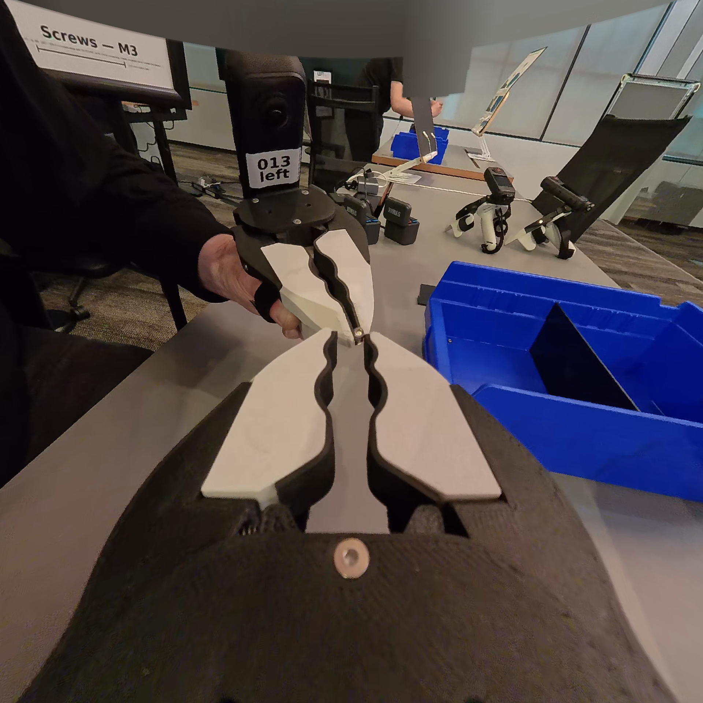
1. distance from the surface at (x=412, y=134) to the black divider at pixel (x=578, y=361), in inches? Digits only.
68.6
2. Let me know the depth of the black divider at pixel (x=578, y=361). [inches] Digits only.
12.0
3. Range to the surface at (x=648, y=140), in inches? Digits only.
32.1
